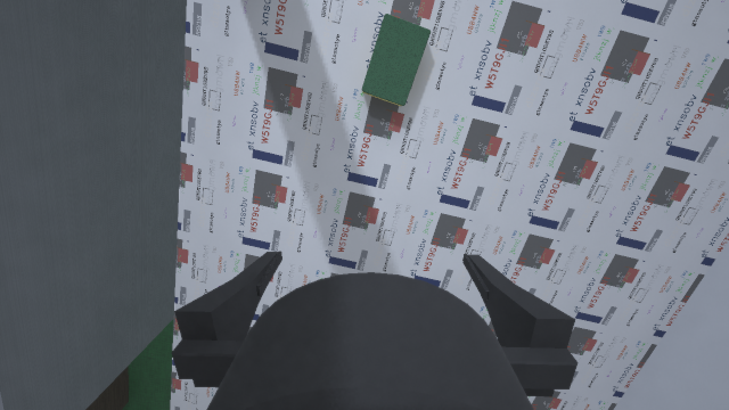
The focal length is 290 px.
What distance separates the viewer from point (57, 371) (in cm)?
58.4

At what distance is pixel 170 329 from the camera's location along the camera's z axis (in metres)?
1.412

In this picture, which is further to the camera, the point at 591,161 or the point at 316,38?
the point at 591,161

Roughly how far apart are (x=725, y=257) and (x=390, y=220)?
0.563 meters

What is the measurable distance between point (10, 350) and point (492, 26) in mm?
912

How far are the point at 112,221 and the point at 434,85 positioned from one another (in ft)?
2.340

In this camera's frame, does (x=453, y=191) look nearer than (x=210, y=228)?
Yes

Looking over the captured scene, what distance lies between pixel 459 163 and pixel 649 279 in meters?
0.407

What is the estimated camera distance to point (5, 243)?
44.1 cm

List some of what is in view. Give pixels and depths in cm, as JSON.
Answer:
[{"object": "sponge", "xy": [395, 59], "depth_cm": 38.8}]

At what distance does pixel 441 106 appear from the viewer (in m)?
0.436

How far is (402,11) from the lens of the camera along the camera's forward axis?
40.1 centimetres

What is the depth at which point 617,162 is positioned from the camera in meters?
0.454

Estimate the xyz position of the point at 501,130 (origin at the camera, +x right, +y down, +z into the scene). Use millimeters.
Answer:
(209, -114, 444)

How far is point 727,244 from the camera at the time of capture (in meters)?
0.489

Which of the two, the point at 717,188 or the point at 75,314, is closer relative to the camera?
the point at 717,188

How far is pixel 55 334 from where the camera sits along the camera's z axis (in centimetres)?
55.9

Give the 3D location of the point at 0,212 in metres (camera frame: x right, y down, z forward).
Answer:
(-0.532, 0.011, 0.426)
